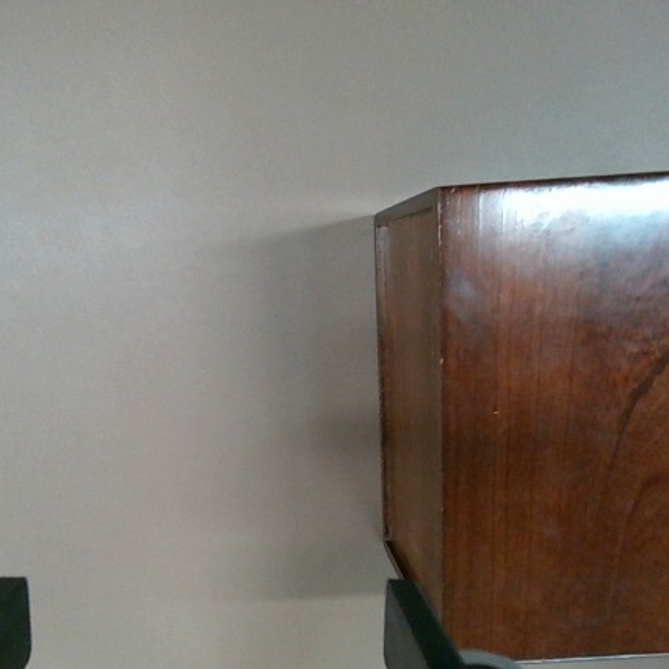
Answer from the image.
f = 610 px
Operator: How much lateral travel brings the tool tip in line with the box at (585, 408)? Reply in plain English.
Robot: To line the gripper up with the box at (585, 408), it needs to move 24.1 cm to the right.
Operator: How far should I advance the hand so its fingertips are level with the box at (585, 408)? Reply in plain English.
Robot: In the pointing direction, the distance still to close between the jaws and the box at (585, 408) is 25.0 cm.
